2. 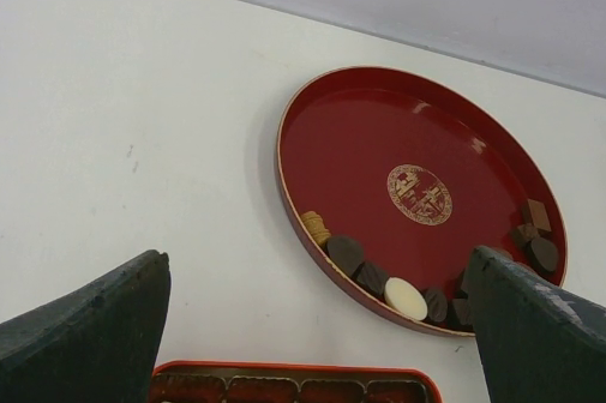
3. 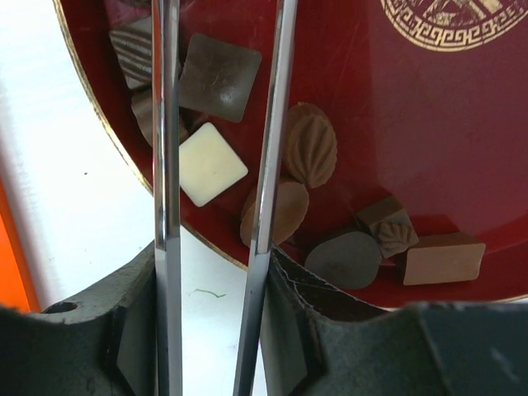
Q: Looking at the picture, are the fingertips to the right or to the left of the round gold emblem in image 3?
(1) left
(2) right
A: 1
